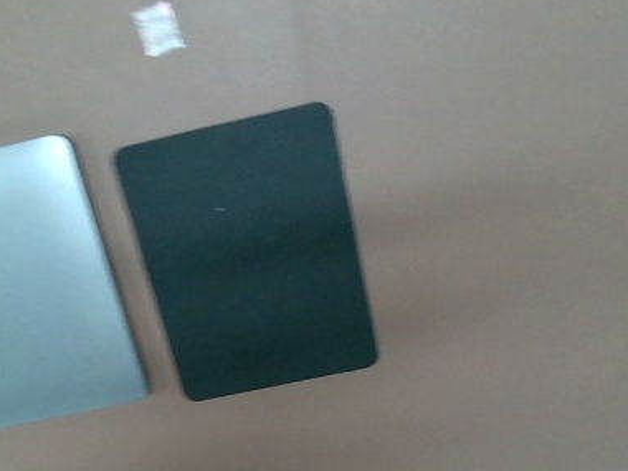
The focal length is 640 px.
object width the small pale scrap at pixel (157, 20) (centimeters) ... 2.9
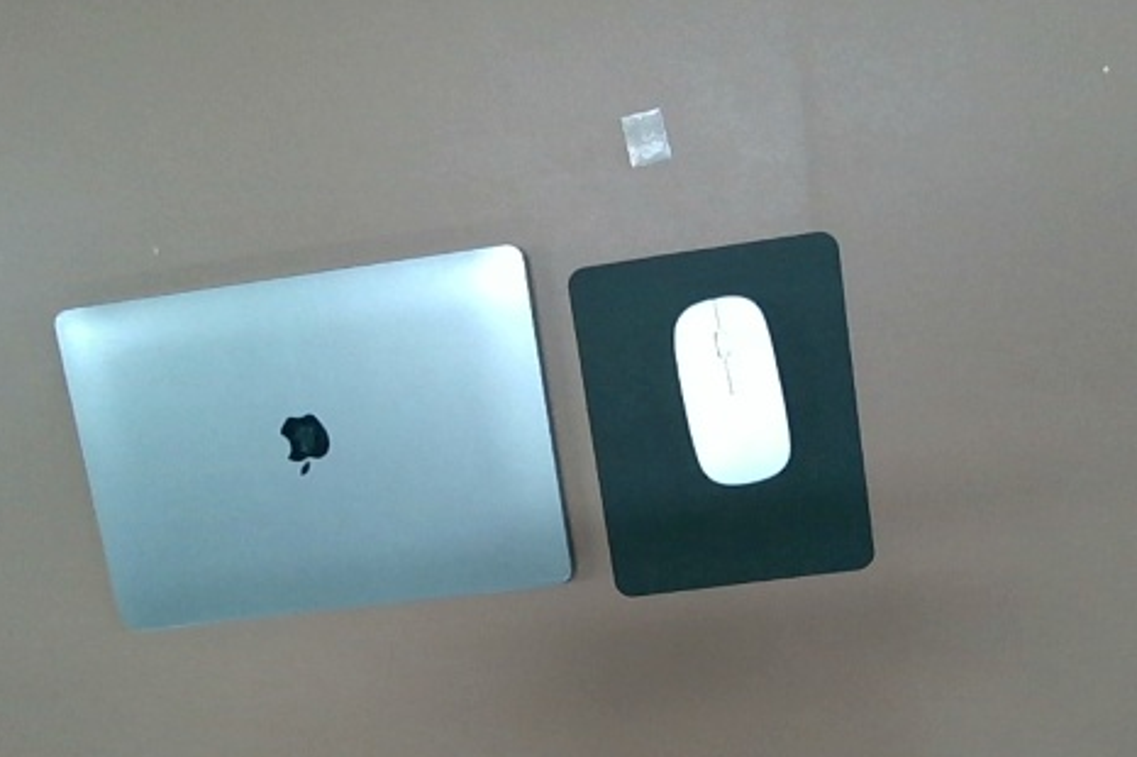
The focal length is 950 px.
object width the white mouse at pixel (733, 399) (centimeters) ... 5.9
